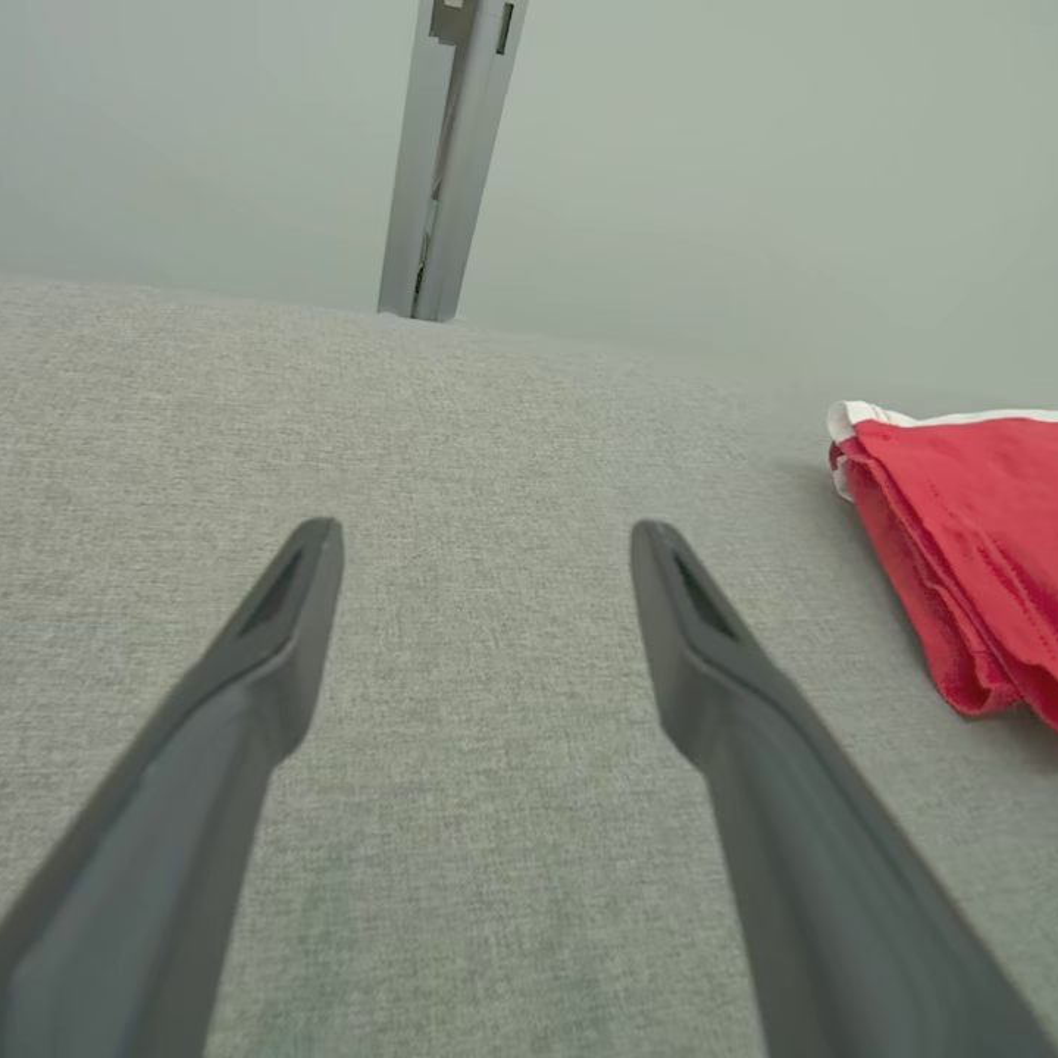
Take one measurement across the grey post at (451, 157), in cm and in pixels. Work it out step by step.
Real span ≈ 7.7 cm
Edges: (399, 149), (489, 163)
Span in the image = √((489 − 399)² + (163 − 149)²) = 91 px
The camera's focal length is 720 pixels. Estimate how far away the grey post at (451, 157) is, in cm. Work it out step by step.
Distance from the camera = focal length × real span / span in the image = 720 × 7.7 / 91 = 60.9 cm
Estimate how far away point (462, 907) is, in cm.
14.7
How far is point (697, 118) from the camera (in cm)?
61.5
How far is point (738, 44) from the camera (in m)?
0.582
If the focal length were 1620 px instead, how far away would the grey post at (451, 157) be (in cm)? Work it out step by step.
Distance from the camera = focal length × real span / span in the image = 1620 × 7.7 / 91 = 137.1 cm
